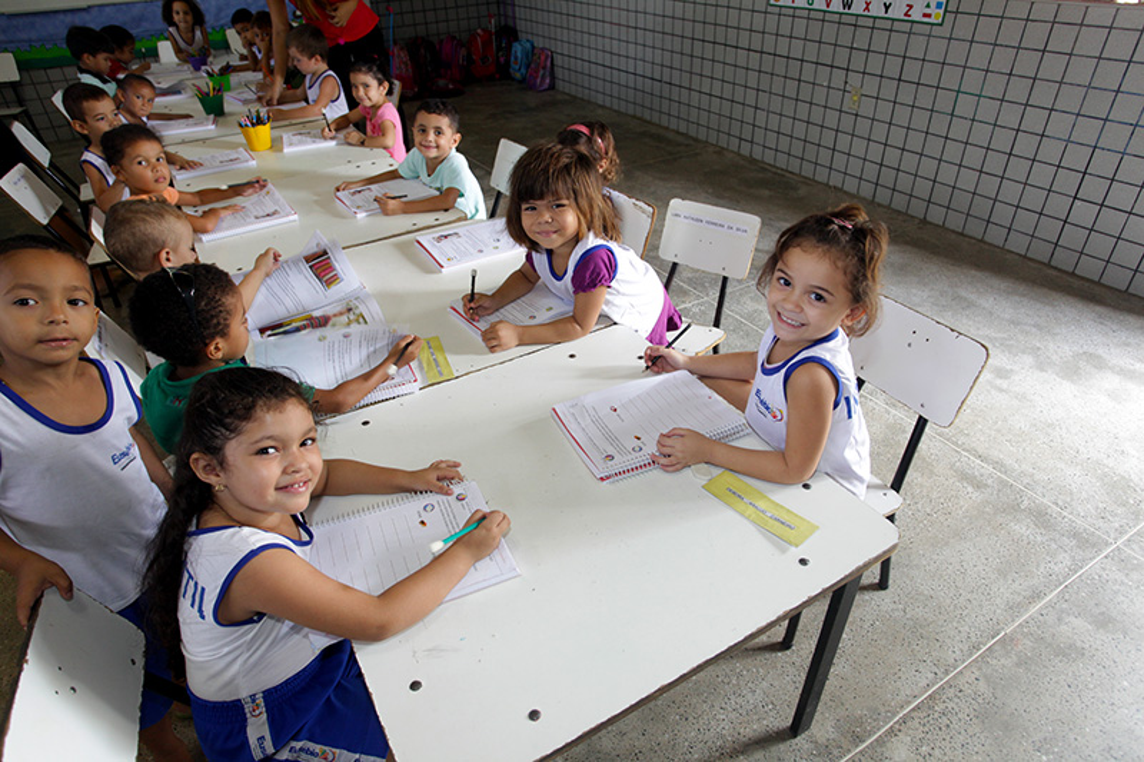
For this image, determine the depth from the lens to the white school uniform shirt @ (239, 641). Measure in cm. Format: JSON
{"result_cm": 106}
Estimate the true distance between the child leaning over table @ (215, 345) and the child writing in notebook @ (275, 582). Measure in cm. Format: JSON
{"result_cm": 52}
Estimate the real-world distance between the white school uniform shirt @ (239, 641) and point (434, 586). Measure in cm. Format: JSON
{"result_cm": 28}
